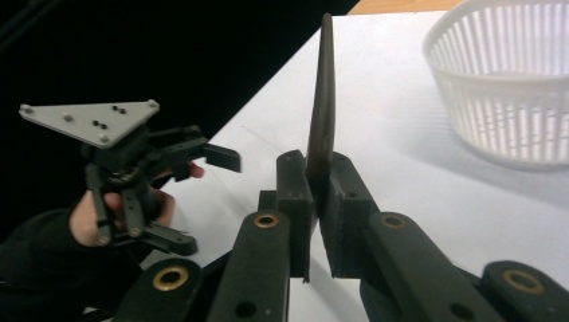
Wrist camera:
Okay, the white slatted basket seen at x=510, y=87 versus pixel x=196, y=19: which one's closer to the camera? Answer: the white slatted basket seen at x=510, y=87
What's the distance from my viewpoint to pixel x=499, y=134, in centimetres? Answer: 21.7 centimetres
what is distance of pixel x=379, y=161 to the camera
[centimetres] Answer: 31.2 centimetres
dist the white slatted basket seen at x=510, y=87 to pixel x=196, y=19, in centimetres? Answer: 105.6 centimetres
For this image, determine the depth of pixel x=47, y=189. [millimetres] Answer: 958 millimetres
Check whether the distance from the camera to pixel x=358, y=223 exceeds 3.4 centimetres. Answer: yes
